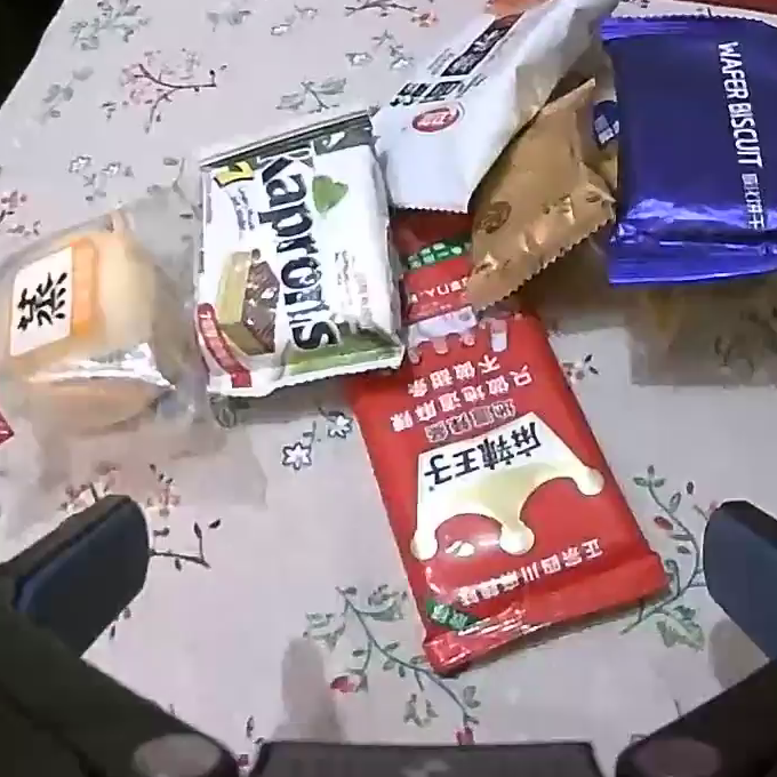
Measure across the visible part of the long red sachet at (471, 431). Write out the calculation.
Actual span: about 5.7 cm
Edge pixels: (372, 469), (573, 394)
Apparent span = sqrt((573 - 372)^2 + (469 - 394)^2) = 215 px
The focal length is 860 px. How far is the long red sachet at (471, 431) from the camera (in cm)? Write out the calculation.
Distance from the camera = focal length * actual span / apparent span = 860 * 5.7 / 215 = 22.8 cm
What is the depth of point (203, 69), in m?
0.347
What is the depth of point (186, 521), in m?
0.231
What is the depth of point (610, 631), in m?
0.200
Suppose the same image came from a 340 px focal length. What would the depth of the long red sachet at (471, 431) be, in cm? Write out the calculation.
Distance from the camera = focal length * actual span / apparent span = 340 * 5.7 / 215 = 9.0 cm
